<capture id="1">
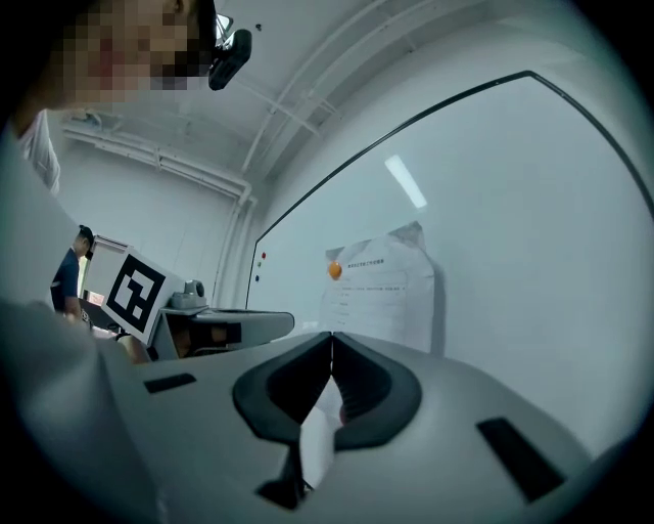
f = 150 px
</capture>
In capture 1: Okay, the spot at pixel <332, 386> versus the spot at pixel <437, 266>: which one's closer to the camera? The spot at pixel <437, 266>, by the look of it.
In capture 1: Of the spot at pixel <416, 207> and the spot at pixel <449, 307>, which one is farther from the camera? The spot at pixel <416, 207>, by depth.
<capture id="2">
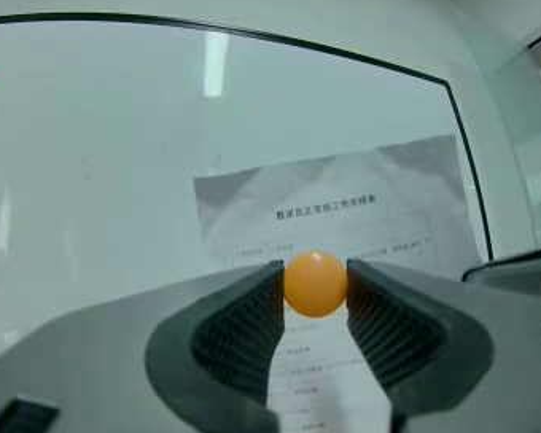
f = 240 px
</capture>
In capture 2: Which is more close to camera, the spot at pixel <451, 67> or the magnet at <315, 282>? Should be the magnet at <315, 282>.
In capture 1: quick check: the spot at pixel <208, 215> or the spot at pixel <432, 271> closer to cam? The spot at pixel <432, 271> is in front.
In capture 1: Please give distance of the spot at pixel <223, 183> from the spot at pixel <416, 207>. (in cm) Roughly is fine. approx 234 centimeters
